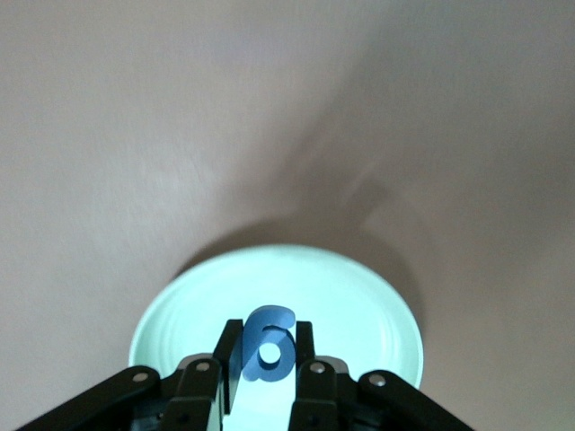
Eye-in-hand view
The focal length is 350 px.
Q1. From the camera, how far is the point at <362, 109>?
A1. approximately 0.207 m

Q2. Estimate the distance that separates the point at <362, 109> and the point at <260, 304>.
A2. approximately 0.144 m

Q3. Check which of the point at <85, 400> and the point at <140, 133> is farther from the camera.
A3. the point at <140, 133>

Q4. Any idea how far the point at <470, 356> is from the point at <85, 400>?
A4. approximately 0.271 m

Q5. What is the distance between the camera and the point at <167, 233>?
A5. approximately 0.227 m

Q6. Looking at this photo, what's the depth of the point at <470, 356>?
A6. approximately 0.272 m

